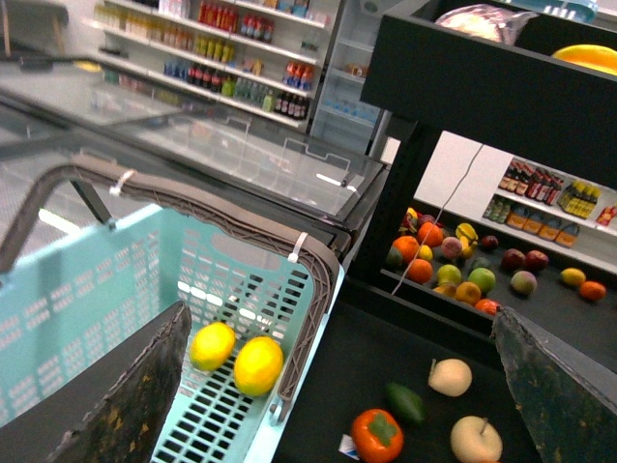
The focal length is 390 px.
Find the distance between the spot at pixel 413,236 and the camera.
[a] 143.3cm [b] 70.3cm
[a]
does the camera sit more than 90cm from the turquoise basket located at 115,281
[a] Yes [b] No
[b]
closest to cam between the spot at pixel 488,253 and the spot at pixel 65,387?
[a] the spot at pixel 65,387 [b] the spot at pixel 488,253
[a]
If you measured straight from the spot at pixel 391,234 to the turquoise basket located at 115,281 with a ruler, what would you get?
[a] 66.9cm [b] 31.2cm
[a]
Let me know the depth of the spot at pixel 122,248.
[a] 46.8cm [b] 12.3cm [c] 6.3cm [d] 24.0cm
[a]
Tell me if the spot at pixel 391,234 is beyond 50cm from the camera.
[a] No [b] Yes
[b]
Let me know the depth of the spot at pixel 210,317.
[a] 59.1cm [b] 35.4cm [c] 98.6cm
[a]
Estimate the camera's range to the spot at pixel 442,44.
[a] 77.2cm [b] 39.2cm [c] 19.9cm [d] 10.1cm
[b]
